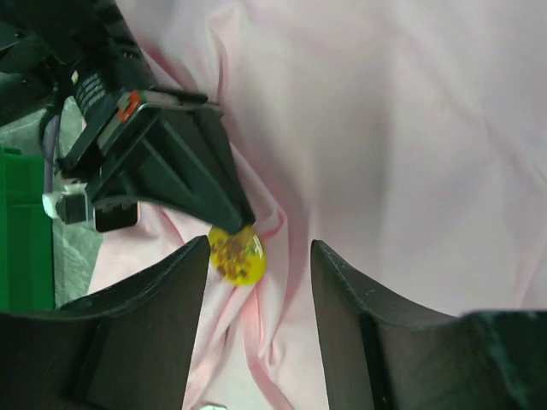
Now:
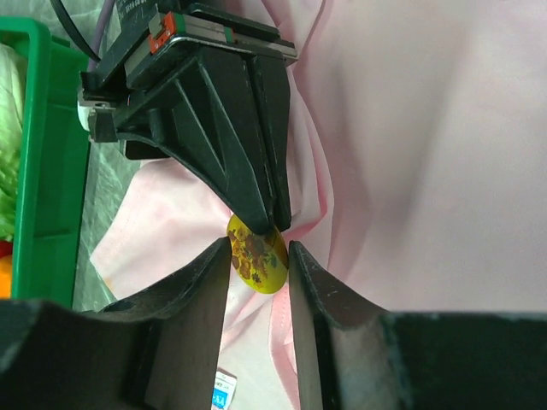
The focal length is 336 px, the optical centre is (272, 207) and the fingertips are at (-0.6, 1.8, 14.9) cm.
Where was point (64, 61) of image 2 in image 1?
[17, 166]
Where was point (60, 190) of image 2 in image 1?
[30, 281]
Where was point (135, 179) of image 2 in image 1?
[102, 249]
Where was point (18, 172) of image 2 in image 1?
out of view
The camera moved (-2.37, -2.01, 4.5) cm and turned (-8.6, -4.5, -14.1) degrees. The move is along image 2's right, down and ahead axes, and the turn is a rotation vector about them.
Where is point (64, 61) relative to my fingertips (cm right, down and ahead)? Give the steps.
Match in image 1: (17, 166)
Lens distortion: small
With the camera's turn undone = (17, 166) rotated by (8.6, 4.5, 14.1) degrees = (70, 60)
Disparity in x = 70 - 64 = 6 px, too small to triangulate
Depth by eye ≈ 28.2 cm
Right of the camera ≈ -17.7 cm
Down from the camera ≈ -12.5 cm
From the fingertips = (right, down, depth) - fingertips = (-17.7, -12.5, 28.2) - (-0.6, 1.8, 14.9) = (-17.1, -14.3, 13.3) cm
Between the fingers? no
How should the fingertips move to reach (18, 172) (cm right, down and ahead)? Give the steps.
Match in image 1: out of view, so can't triangulate
Depth by eye ≈ 28.5 cm
Right of the camera ≈ -21.9 cm
Down from the camera ≈ -3.0 cm
From the fingertips = (right, down, depth) - fingertips = (-21.9, -3.0, 28.5) - (-0.6, 1.8, 14.9) = (-21.3, -4.8, 13.6) cm
Between the fingers? no
